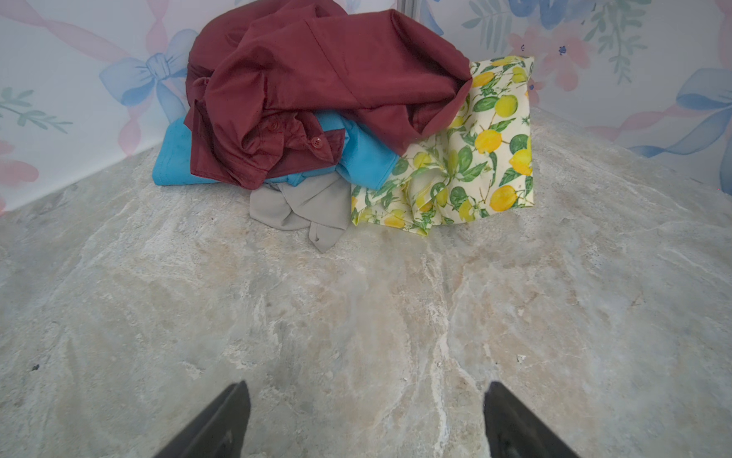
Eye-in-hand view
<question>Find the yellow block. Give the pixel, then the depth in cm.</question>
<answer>No yellow block in view, so I can't say.</answer>
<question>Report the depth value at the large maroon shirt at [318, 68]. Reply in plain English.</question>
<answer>I'd say 27.1 centimeters.</answer>
